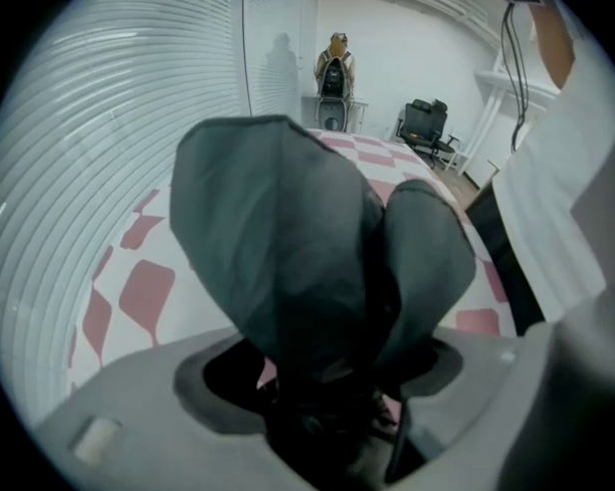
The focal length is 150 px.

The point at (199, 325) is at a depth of 0.11 m.
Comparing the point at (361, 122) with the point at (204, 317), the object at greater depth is the point at (361, 122).
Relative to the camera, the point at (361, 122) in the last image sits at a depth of 2.12 m.
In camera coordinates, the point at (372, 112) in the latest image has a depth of 1.99 m.
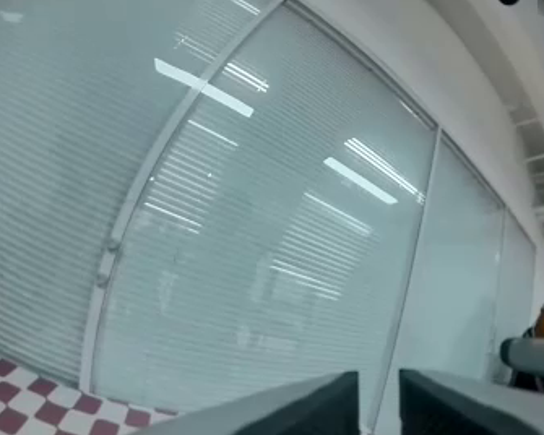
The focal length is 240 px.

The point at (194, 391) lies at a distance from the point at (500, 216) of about 2.39 m.
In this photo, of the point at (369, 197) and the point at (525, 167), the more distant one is the point at (525, 167).
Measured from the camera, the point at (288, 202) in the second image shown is 0.91 m away.
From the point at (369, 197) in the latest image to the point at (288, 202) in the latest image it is 0.40 m.
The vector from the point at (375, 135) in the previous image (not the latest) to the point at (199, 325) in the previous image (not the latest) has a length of 3.30 m.
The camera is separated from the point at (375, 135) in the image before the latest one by 2.29 m.
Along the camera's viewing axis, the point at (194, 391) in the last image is 0.73 m out.
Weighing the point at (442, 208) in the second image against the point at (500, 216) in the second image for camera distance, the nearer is the point at (442, 208) in the second image.
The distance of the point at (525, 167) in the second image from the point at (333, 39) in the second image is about 2.57 m.
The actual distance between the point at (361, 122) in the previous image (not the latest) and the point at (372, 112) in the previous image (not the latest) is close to 0.26 m.
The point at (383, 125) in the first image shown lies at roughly 2.13 m from the camera.
